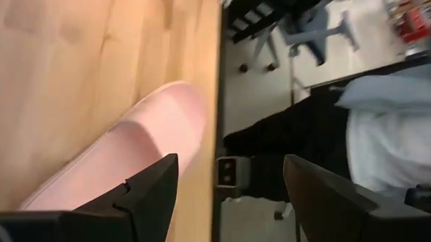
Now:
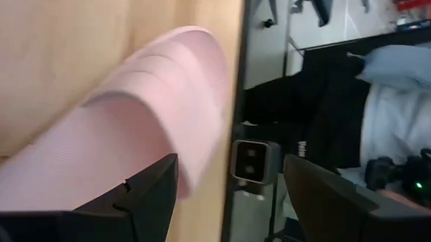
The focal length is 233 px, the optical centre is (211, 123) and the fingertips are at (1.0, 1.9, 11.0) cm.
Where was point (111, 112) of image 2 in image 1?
[125, 136]
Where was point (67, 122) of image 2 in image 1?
[100, 142]
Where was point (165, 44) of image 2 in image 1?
[158, 94]
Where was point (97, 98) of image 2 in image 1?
[117, 128]
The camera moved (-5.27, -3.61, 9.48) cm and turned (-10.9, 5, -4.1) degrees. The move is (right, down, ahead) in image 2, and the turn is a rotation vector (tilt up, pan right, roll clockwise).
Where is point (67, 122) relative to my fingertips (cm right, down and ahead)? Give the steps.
In image 1: (100, 142)
Lens distortion: small
Without the rotation = (100, 142) rotated by (10.9, -5, 4.1) degrees = (74, 88)
Shift in y = 88 - 122 = -34 px
Pixels from centre = 88 - 123 = -35 px
Depth = (focal length * move down - pixels from centre * move ahead) / shift = (233 * (-3.61) - (-35) * 9.48) / (-34) = (-841.13 - (-331.8)) / (-34) = -509.33 / (-34) = 15.0 cm
Right of the camera = (x - centre x) * depth / focal length = (67 - 211) * 15.0 / 233 = -9.3 cm
Down from the camera = (y - centre y) * depth / focal length = (122 - 123) * 15.0 / 233 = -0.1 cm
From the fingertips = (right, down, depth) - fingertips = (-9.3, -0.1, 15.0) - (1.0, 1.9, 11.0) = (-10.3, -2.0, 4.0) cm
Between the fingers? no
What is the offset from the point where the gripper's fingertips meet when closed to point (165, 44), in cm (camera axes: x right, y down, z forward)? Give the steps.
In image 1: (158, 94)
Lens distortion: small
Without the rotation = (158, 94) rotated by (10.9, -5, 4.1) degrees = (137, 41)
Shift in x = 137 - 165 = -28 px
Pixels from centre = 137 - 211 = -74 px
Depth = (focal length * move right - pixels from centre * move ahead) / shift = (233 * (-5.27) - (-74) * 9.48) / (-28) = (-1227.91 - (-701.52)) / (-28) = -526.39 / (-28) = 18.8 cm
Right of the camera = (x - centre x) * depth / focal length = (165 - 211) * 18.8 / 233 = -3.7 cm
Down from the camera = (y - centre y) * depth / focal length = (44 - 123) * 18.8 / 233 = -6.4 cm
From the fingertips = (right, down, depth) - fingertips = (-3.7, -6.4, 18.8) - (1.0, 1.9, 11.0) = (-4.7, -8.3, 7.8) cm
Between the fingers? no
